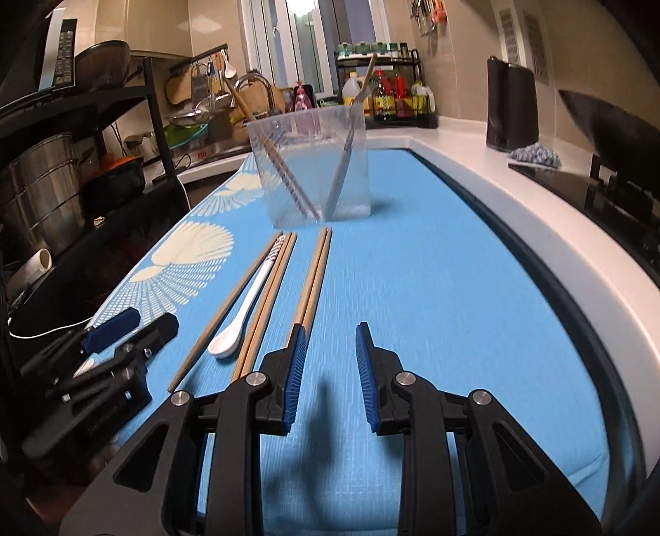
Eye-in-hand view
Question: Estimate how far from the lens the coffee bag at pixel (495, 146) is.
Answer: I don't see a coffee bag.

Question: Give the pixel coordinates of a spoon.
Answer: (229, 339)

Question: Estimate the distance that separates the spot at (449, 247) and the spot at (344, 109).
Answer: 203 mm.

